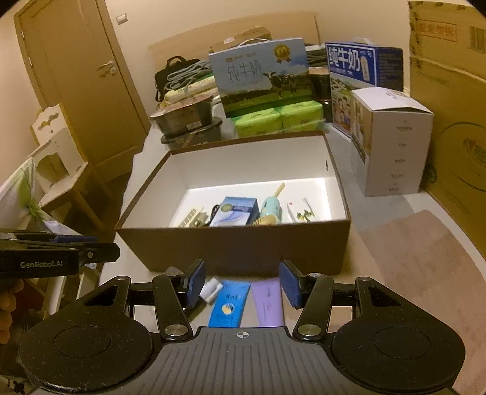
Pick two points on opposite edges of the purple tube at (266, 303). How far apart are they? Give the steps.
Real span ≈ 3.7 cm
Edges: (255, 306), (282, 301)
Apparent span = √((282 − 255)² + (306 − 301)²) = 27 px
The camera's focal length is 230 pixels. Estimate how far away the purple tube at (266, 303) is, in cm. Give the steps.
Depth = focal length × real span / apparent span = 230 × 3.7 / 27 = 31.5 cm
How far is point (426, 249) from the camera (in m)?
0.287
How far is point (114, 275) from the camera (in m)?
0.411
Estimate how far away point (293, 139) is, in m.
0.428
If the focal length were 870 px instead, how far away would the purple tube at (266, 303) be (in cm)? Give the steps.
Depth = focal length × real span / apparent span = 870 × 3.7 / 27 = 119.2 cm
